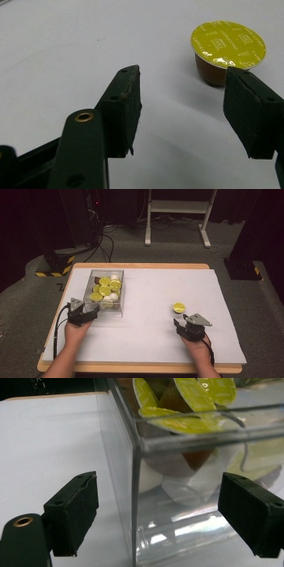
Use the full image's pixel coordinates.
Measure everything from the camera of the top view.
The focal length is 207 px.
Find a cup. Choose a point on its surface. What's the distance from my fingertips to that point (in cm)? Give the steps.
Where the fingertips would meet: at (182, 87), depth ~ 11.2 cm
Cup: at (227, 49), depth ~ 14.0 cm
Ahead = object depth - fingertip depth = 14.0 - 11.2 = 2.8 cm
Right of the fingertips ~ 3.3 cm
Down from the fingertips ~ -2.4 cm
Total distance = sqrt(ahead**2 + right**2 + down**2) = sqrt(2.8**2 + 3.3**2 + (-2.4)**2) = 4.9 cm
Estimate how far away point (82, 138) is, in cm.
5.7
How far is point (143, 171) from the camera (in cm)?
12.5
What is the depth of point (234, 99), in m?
0.089
